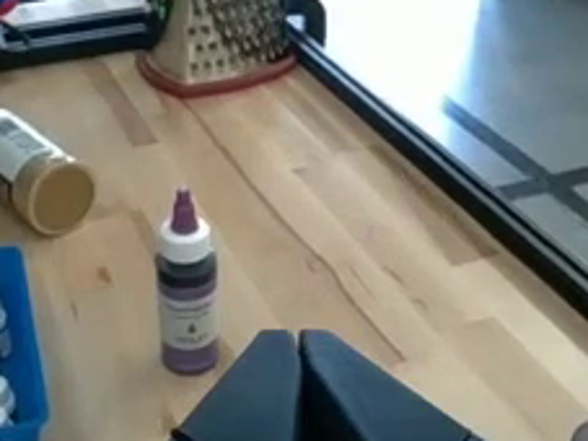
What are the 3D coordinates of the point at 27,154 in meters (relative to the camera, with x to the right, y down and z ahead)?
(-0.193, -0.048, 0.598)

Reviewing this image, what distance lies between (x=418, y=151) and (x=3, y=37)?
455 millimetres

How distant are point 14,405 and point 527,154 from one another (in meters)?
2.196

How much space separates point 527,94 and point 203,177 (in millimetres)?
2253

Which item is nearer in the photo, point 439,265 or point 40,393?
point 40,393

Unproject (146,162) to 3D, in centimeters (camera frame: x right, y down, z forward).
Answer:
(-12.5, -4.9, 70.6)

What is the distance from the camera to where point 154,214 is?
64.3 centimetres

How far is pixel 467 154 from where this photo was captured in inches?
96.35

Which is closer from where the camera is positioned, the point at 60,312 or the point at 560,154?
the point at 60,312

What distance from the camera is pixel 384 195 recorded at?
674mm

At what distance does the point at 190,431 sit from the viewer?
0.245ft

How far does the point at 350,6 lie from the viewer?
340.1 cm

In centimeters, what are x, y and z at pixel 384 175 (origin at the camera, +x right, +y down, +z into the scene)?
(7.3, -3.7, 70.1)

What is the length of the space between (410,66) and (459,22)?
0.476 meters

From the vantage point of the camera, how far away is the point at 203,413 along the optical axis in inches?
3.11

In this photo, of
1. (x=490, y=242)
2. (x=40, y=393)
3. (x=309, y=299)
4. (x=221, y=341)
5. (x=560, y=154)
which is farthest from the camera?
(x=560, y=154)

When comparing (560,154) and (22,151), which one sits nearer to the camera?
(22,151)

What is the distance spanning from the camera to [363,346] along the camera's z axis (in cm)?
52.9

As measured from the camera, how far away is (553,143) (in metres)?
2.501

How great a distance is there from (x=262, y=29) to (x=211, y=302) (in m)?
0.429

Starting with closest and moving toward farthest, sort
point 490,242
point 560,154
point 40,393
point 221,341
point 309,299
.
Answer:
point 40,393 → point 221,341 → point 309,299 → point 490,242 → point 560,154

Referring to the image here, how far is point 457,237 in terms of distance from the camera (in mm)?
630

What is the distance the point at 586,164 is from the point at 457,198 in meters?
1.875
